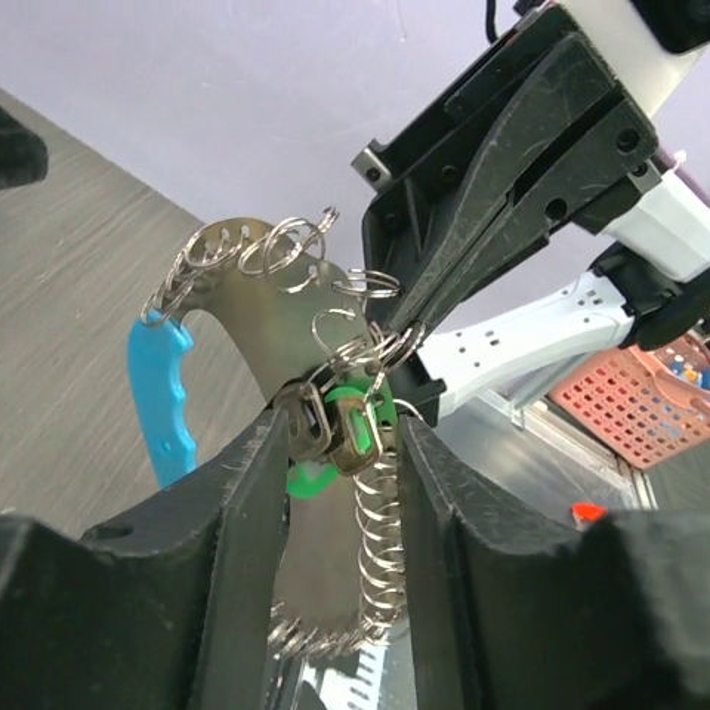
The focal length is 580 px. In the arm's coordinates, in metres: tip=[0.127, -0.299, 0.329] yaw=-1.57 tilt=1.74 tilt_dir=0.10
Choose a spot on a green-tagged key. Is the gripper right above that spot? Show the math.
Green-tagged key: at (345, 434)
Spot straight below the gripper: below the image
Error right in the image ≈ 0.012 m
Error up in the image ≈ 0.017 m
Image right, in the arm's axes = (cos(yaw), sin(yaw)) = (cos(-1.57), sin(-1.57)) = (0.001, -1.000)
Image up, in the arm's axes = (-sin(yaw), cos(yaw)) = (1.000, 0.001)
Move = error right × image right + error up × image up = 0.012 × (0.001, -1.000) + 0.017 × (1.000, 0.001) = (0.017, -0.012) m
Goal = tip + move = (0.127, -0.299) + (0.017, -0.012) = (0.144, -0.311) m
Distance to move = √(0.017² + (-0.012)²) = 0.021 m
Lined up (within 0.02 m)? 0.021 ≥ 0.02, so no
